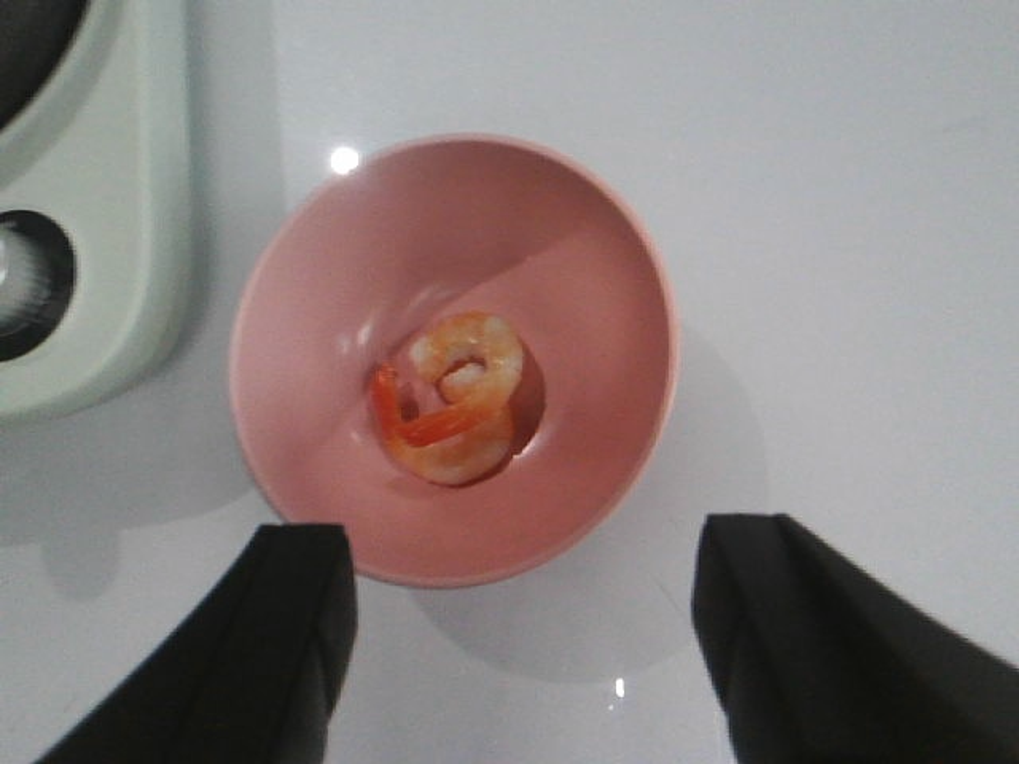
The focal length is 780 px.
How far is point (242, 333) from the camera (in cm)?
24.0
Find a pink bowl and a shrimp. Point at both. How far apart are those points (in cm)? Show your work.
Pink bowl: at (451, 223), depth ≈ 26.4 cm
Shrimp: at (454, 444), depth ≈ 26.0 cm
Offset in the image plane ≈ 7.4 cm
Depth offset = 26.4 - 26.0 = 0.4 cm
Straight-line distance = √(offset in the image plane² + depth offset²) = √(7.4² + 0.4²) = 7.4 cm
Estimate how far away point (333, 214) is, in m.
0.248
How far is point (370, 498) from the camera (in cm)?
24.6
